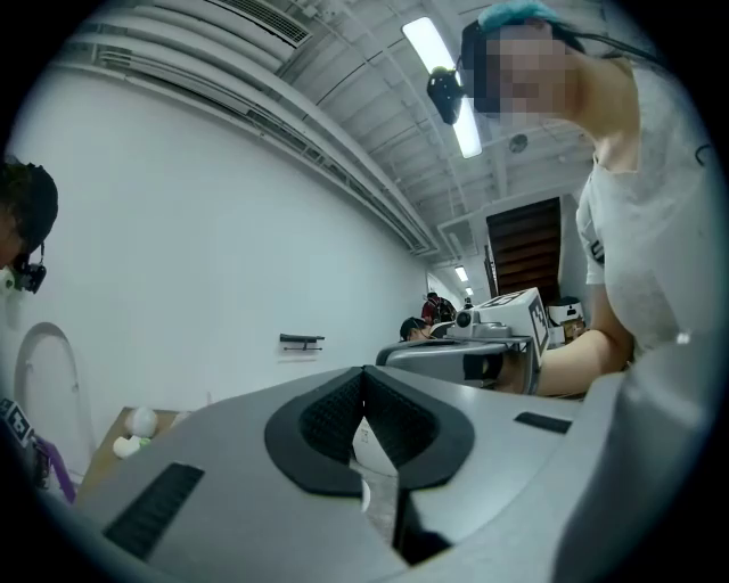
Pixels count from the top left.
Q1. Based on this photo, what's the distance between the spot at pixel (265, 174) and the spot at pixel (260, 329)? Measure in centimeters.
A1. 108.4 centimeters

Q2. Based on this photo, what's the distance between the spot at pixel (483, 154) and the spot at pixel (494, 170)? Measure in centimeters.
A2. 22.7 centimeters

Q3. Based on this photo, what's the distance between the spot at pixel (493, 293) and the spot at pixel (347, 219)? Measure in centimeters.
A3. 321.7 centimeters

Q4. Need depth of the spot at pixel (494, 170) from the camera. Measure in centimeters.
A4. 140.6 centimeters

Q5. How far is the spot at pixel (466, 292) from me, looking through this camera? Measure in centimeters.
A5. 484.9 centimeters

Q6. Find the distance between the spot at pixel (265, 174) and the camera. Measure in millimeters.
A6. 1012 millimeters

